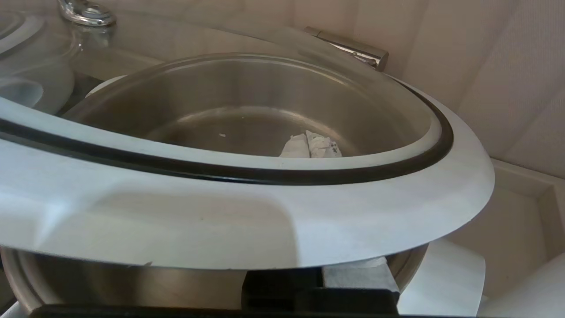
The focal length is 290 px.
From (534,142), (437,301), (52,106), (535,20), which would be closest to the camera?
(437,301)

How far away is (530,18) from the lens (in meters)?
0.264

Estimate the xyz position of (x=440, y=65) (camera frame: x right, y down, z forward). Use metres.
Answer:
(0.180, -0.111, 0.320)

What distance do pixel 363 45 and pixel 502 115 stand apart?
0.588ft

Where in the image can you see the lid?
(247, 212)

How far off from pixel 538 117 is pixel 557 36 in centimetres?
8.5

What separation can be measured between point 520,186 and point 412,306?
277 millimetres

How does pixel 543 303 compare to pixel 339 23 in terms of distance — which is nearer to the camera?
pixel 543 303

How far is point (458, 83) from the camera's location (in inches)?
12.74

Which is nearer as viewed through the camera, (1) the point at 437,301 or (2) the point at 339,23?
(1) the point at 437,301

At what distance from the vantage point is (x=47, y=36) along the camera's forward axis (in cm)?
41.9

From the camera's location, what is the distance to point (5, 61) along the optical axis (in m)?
0.352

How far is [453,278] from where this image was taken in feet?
0.582

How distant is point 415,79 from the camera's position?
1.122 feet

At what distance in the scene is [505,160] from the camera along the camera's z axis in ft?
1.143

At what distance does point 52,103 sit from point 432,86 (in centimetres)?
51.9

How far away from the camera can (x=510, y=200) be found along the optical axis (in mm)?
340

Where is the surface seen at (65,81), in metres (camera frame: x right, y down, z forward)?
(-0.348, -0.129, 0.447)
